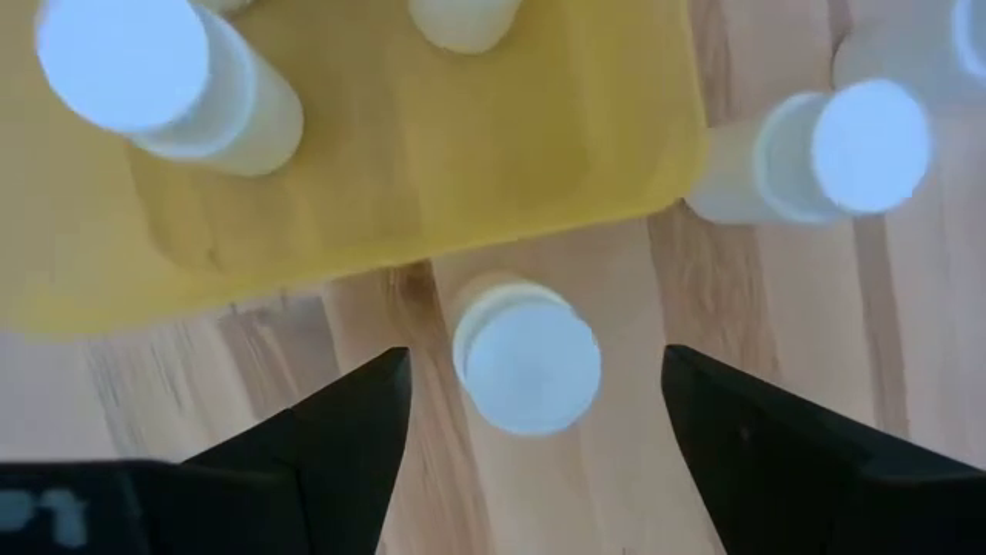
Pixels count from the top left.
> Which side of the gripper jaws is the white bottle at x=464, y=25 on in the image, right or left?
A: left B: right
A
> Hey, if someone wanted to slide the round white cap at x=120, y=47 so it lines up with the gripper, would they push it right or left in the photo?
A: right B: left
A
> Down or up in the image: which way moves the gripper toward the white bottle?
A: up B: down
A
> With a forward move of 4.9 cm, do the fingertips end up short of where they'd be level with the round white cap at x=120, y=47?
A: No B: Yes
A
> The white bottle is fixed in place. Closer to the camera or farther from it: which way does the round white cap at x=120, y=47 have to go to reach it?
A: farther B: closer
A
